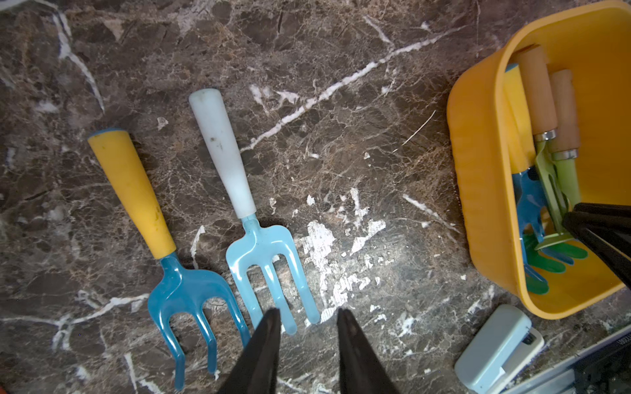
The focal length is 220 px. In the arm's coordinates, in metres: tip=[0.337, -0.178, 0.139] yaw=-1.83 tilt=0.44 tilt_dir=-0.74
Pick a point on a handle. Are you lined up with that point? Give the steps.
Handle: at (207, 103)
Spot straight below the gripper: (282, 242)
Offset right in the picture ≈ -0.058 m
Offset up in the picture ≈ 0.113 m
Picture right, in the arm's axes = (cos(yaw), sin(yaw)) = (cos(-1.83), sin(-1.83)) = (-0.256, -0.967)
Picture up, in the arm's axes = (-sin(yaw), cos(yaw)) = (0.967, -0.256)
Move = offset right · picture right + offset up · picture up = -0.058 · (-0.256, -0.967) + 0.113 · (0.967, -0.256) = (0.124, 0.027) m
Target = tip + move = (0.337, -0.178) + (0.124, 0.027) = (0.461, -0.151) m
Length of the move = √(0.124² + 0.027²) = 0.127 m
Lined up (within 0.02 m)? 0.127 ≥ 0.02, so no
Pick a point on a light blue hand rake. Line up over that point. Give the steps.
Light blue hand rake: at (266, 242)
Spot straight below the gripper: (282, 242)
Offset right in the picture ≈ -0.015 m
Offset up in the picture ≈ 0.001 m
Picture right, in the arm's axes = (cos(yaw), sin(yaw)) = (cos(-1.83), sin(-1.83)) = (-0.256, -0.967)
Picture up, in the arm's axes = (-sin(yaw), cos(yaw)) = (0.967, -0.256)
Move = offset right · picture right + offset up · picture up = -0.015 · (-0.256, -0.967) + 0.001 · (0.967, -0.256) = (0.005, 0.014) m
Target = tip + move = (0.337, -0.178) + (0.005, 0.014) = (0.342, -0.164) m
Length of the move = √(0.005² + 0.014²) = 0.015 m
Already lined up (within 0.02 m)? 0.015 < 0.02, so yes
